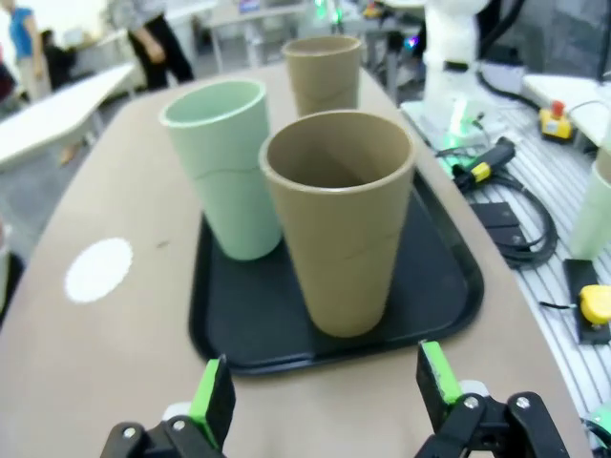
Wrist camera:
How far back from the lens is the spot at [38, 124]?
approximately 93.2 centimeters

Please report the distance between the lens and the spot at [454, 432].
approximately 7.5 centimeters

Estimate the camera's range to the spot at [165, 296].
approximately 33.0 centimeters

